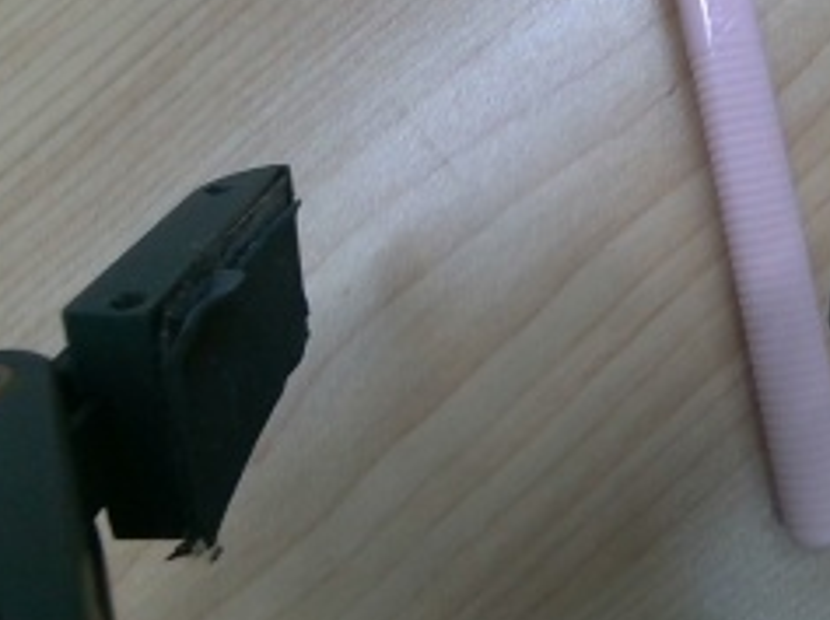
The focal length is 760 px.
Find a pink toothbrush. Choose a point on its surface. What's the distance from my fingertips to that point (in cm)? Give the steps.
Where the fingertips would meet: at (589, 238), depth ≈ 11.2 cm
Pink toothbrush: at (796, 408), depth ≈ 13.2 cm
Ahead = object depth − fingertip depth = 13.2 − 11.2 = 2.0 cm
Right of the fingertips ≈ 3.8 cm
Down from the fingertips ≈ 3.0 cm
Straight-line distance = √(ahead² + right² + down²) = √(2.0² + 3.8² + 3.0²) = 5.2 cm
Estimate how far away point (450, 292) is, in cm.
13.6
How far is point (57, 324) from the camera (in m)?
0.137
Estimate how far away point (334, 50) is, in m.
0.139
